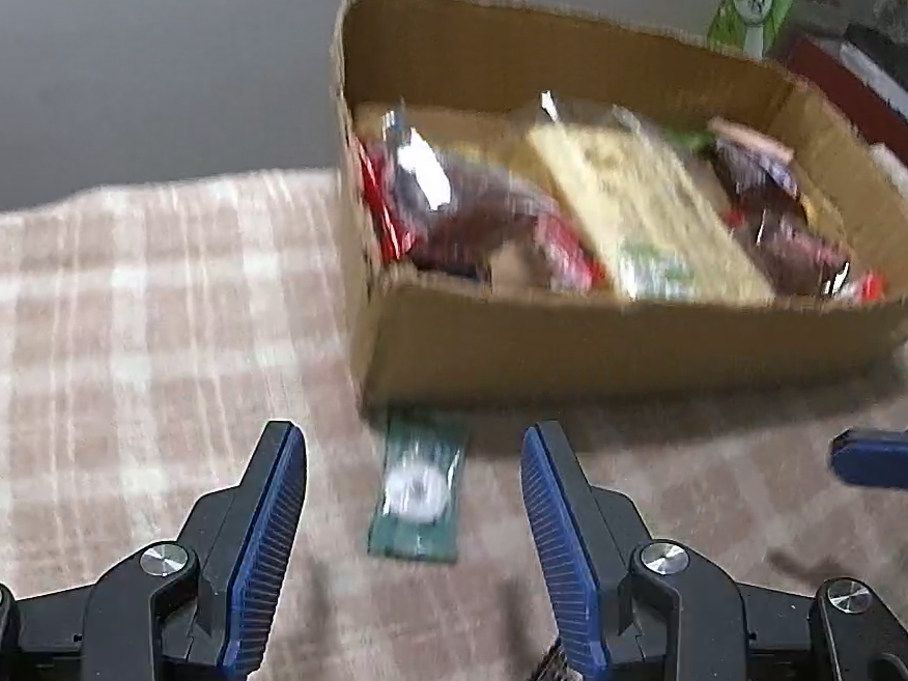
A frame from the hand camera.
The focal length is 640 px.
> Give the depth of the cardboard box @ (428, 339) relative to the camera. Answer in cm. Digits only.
16.3
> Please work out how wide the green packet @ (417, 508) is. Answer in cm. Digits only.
2.2
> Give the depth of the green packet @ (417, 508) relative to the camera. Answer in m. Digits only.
0.174
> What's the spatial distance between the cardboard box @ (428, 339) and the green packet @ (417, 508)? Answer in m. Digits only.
0.051
